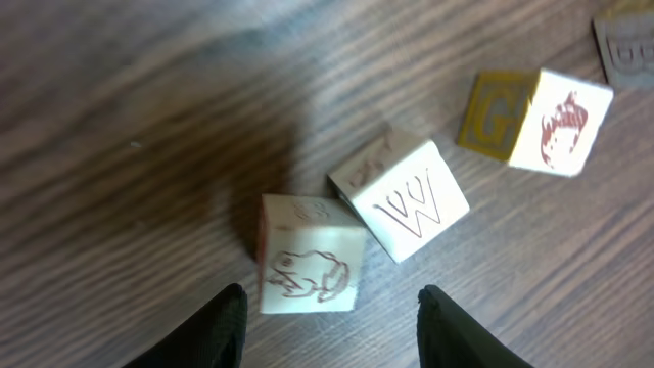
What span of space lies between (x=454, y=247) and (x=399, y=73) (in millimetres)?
80

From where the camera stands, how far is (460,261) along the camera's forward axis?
0.494 feet

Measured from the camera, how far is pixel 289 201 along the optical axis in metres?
0.113

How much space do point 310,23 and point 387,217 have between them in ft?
0.219

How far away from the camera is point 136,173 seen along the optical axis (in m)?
0.109

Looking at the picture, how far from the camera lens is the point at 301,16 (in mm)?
106

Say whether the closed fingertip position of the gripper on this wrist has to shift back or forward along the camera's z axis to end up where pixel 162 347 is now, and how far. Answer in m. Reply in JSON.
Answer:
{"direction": "back", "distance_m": 0.034}

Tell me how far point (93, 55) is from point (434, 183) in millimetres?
108

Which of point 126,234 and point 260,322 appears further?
point 260,322

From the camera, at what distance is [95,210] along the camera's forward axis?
10.9 cm

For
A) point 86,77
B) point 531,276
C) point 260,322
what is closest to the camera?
point 86,77

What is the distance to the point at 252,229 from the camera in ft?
0.405

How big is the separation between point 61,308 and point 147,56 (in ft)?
0.306

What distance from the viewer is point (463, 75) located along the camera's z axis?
0.124 m

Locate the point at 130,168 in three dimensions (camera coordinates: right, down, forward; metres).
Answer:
(-0.065, -0.006, 0.108)

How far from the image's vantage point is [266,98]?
111 mm

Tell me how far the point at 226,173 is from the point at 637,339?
0.258 meters

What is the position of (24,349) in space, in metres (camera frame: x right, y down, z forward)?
(-0.109, 0.059, 0.118)

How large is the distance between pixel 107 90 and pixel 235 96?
0.038 meters

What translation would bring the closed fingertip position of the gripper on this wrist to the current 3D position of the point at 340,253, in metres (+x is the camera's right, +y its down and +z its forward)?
(0.005, -0.013, 0.004)

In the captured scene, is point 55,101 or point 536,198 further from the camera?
point 536,198

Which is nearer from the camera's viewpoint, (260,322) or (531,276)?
(260,322)

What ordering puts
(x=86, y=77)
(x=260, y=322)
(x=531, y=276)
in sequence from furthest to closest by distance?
(x=531, y=276) → (x=260, y=322) → (x=86, y=77)

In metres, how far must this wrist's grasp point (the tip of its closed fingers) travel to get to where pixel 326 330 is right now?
0.059

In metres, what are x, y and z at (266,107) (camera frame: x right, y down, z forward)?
(-0.021, -0.026, 0.112)

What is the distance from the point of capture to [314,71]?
112 mm

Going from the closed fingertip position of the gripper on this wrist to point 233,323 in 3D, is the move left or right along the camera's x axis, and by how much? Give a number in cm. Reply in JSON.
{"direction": "left", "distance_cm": 2.3}
